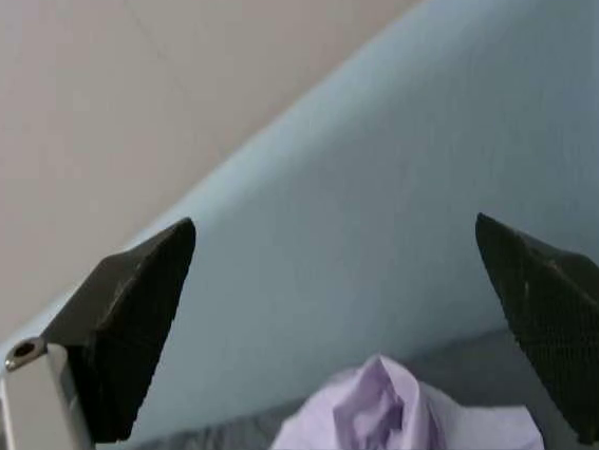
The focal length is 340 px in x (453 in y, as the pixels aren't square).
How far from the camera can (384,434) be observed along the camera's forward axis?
0.424 meters

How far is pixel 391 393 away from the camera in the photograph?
1.393 feet

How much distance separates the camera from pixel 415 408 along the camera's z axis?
37.6 cm

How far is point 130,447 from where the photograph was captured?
96.6 centimetres

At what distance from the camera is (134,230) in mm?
839

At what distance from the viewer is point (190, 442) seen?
85.7 cm

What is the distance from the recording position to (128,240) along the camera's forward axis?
855mm
